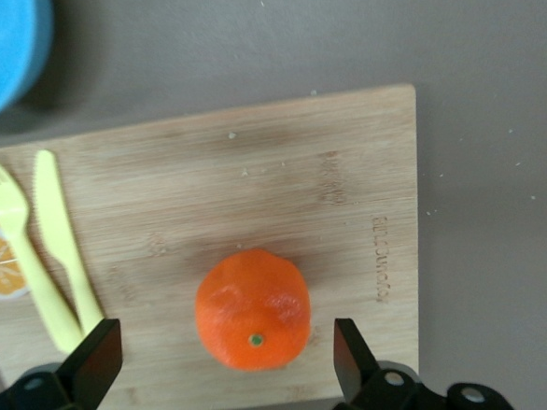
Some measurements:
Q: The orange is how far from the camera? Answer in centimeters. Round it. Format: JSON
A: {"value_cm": 20}
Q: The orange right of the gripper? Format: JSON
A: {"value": true}
